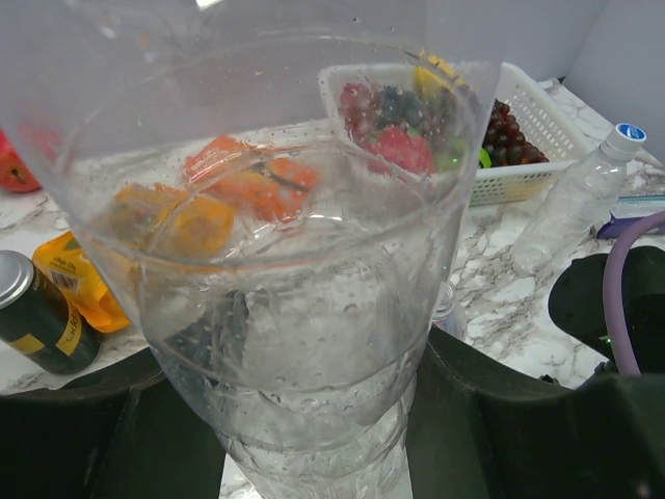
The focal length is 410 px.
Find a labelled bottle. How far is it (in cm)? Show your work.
Position in the image: (580, 200)
Edges: (555, 184), (606, 219)
Apparent span = √((606 - 555)² + (219 - 184)²) = 62 px
True span ≈ 6.8 cm
Depth = focal length · true span / apparent span = 410 · 6.8 / 62 = 45.0 cm
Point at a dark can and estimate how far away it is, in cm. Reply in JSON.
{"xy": [43, 324], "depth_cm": 33.5}
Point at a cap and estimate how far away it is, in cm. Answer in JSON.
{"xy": [17, 270], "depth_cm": 30.8}
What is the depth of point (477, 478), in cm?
6.6
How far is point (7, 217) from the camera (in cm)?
51.7
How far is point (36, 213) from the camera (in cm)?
52.6
